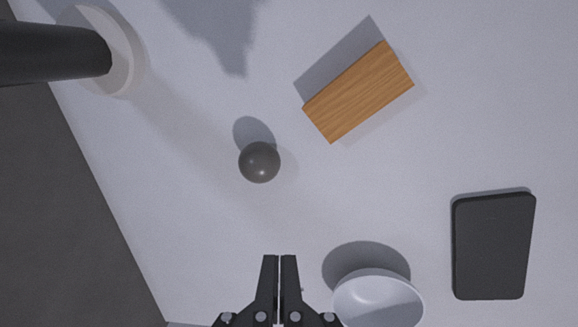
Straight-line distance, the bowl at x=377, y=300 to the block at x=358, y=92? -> Approx. 29.8 cm
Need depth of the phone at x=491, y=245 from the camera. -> Approx. 27.3 cm
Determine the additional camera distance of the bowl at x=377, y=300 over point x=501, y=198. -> Approx. 9.5 cm
